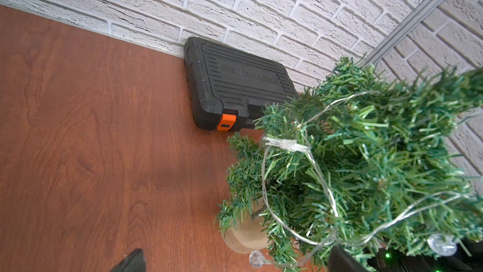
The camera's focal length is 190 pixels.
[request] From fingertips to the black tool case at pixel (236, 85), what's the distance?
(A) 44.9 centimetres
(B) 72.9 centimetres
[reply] (A)
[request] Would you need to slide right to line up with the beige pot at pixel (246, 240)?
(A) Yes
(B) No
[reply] (A)
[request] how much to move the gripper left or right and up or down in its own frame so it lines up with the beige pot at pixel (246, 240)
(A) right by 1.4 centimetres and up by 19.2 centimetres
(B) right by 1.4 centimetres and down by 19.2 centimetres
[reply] (B)
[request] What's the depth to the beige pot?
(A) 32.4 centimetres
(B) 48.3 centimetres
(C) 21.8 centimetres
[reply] (A)
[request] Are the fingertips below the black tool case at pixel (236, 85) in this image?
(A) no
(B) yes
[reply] (B)
